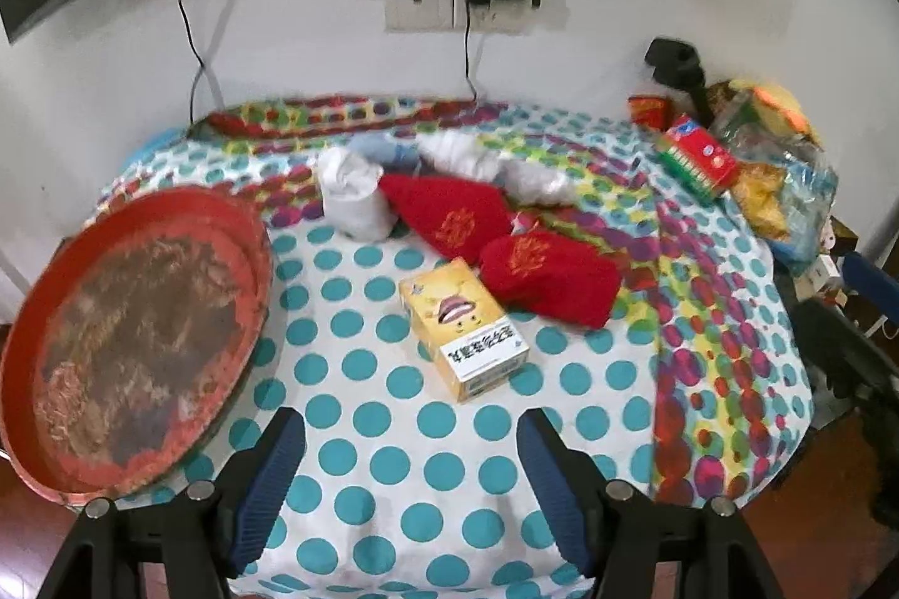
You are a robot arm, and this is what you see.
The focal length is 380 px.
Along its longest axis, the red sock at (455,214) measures 4 inches.
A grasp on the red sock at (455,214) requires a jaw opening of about 2 inches.
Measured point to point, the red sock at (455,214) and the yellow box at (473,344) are 4 inches apart.
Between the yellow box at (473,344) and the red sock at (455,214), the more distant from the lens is the red sock.
